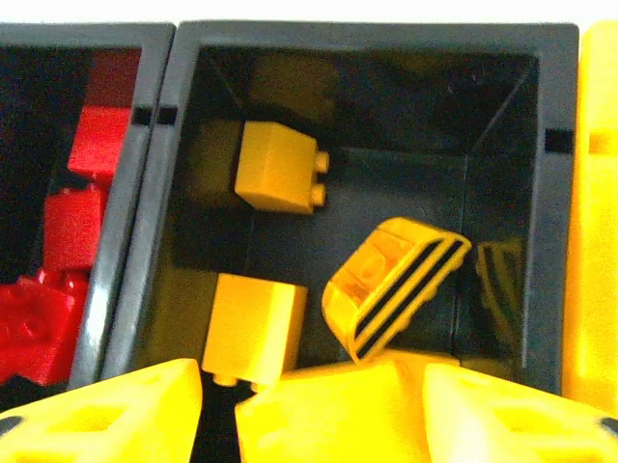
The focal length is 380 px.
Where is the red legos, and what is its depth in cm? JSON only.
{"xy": [58, 250], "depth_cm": 18.4}
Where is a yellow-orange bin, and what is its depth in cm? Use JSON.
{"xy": [596, 240], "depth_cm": 9.1}
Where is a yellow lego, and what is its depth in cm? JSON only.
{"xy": [328, 425], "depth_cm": 12.5}
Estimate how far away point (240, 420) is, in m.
0.128
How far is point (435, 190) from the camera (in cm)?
17.4
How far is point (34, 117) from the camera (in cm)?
19.3
